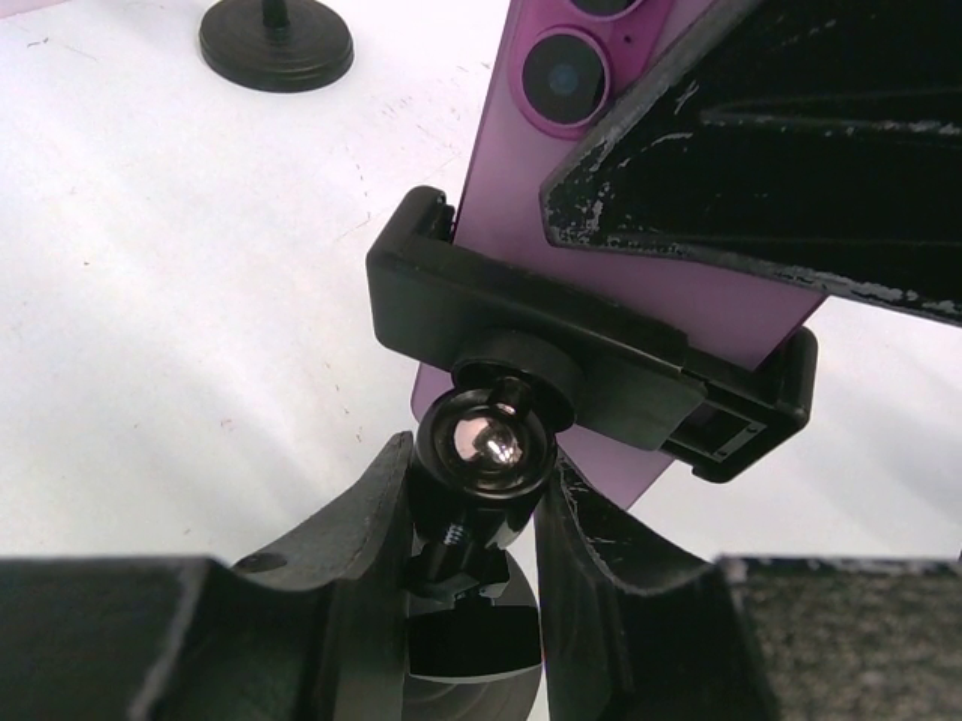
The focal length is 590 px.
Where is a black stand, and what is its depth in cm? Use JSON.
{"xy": [278, 45], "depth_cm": 44.0}
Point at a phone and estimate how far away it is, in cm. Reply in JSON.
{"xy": [568, 53], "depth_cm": 10.2}
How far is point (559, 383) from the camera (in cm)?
11.8
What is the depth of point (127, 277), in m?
0.329
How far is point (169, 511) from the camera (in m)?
0.268
